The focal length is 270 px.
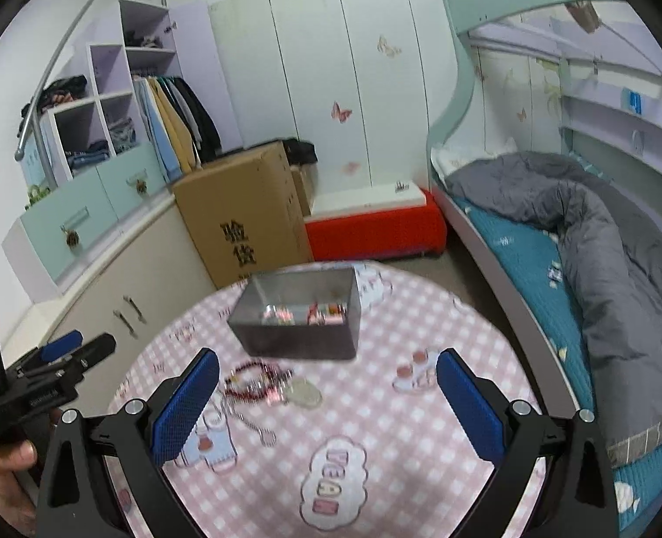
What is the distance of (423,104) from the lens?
1313 mm

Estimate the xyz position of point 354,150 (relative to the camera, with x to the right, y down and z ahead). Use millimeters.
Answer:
(141, -715, 1518)

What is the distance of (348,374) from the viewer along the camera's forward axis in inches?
11.24

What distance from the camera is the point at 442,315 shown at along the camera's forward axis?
0.323 metres

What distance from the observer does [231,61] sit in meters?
1.164

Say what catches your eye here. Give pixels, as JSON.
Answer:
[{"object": "bracelet", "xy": [253, 380]}]

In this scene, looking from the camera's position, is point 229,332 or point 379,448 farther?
point 229,332

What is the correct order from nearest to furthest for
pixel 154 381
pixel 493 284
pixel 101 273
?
pixel 154 381 → pixel 101 273 → pixel 493 284

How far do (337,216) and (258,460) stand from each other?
1309mm

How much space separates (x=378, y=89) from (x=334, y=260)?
1.044 m

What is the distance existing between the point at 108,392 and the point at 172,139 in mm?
1069

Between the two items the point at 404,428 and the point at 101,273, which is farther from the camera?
the point at 101,273

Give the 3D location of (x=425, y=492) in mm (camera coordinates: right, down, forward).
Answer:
(83, 190, 161)

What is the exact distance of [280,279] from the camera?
1.184 ft

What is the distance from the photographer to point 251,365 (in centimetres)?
31.8

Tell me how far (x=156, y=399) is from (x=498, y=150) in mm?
1915

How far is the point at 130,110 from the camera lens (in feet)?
2.677

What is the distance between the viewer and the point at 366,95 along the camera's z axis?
1312mm
